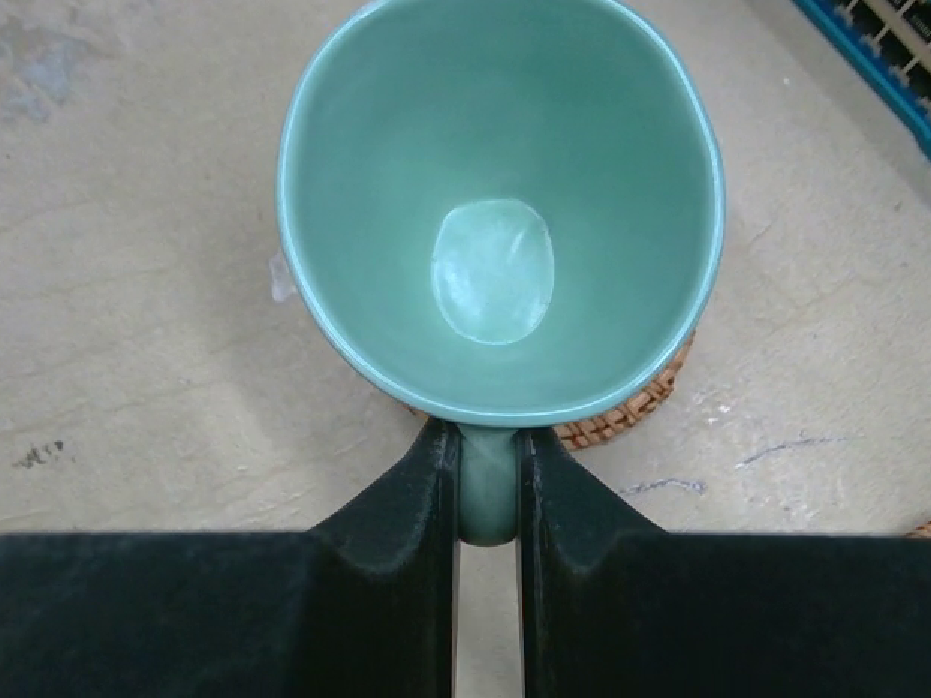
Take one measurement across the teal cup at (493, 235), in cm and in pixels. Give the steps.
Real size ~ 8.5 cm
Opposite edges: (333, 343), (697, 98)
Size in the image = sqrt((697 - 333)**2 + (343 - 98)**2) = 439 px
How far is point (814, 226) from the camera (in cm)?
21.0
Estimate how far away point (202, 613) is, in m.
0.032
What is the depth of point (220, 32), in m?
0.218
